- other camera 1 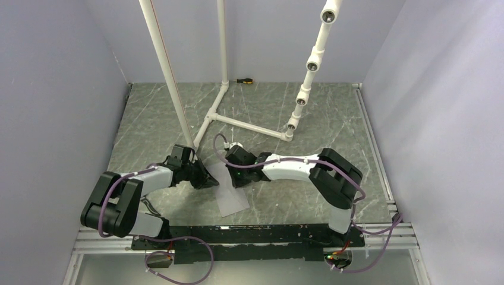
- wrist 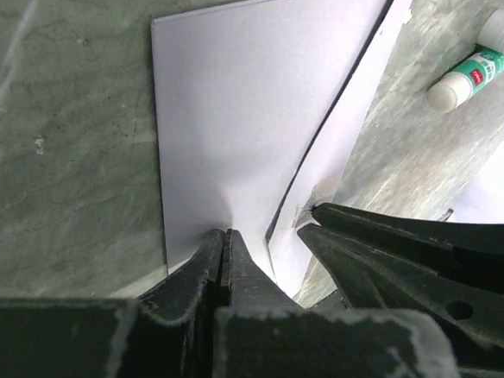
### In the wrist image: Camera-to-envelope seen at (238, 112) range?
The camera sees the envelope seen at (238, 112) at a depth of 4.5 inches.

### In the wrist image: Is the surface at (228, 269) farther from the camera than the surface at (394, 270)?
no

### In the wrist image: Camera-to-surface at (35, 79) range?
Relative to the camera, the surface at (35, 79) sits at a depth of 2.7 inches.

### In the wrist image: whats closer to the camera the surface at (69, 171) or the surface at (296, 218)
Depth-wise, of the surface at (69, 171) and the surface at (296, 218), the nearer is the surface at (69, 171).

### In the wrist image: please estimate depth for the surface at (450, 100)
Measured from the camera, the surface at (450, 100) is 8.3 inches away.

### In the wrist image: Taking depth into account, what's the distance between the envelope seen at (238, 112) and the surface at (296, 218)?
As the crow flies, the envelope seen at (238, 112) to the surface at (296, 218) is 3.8 inches.

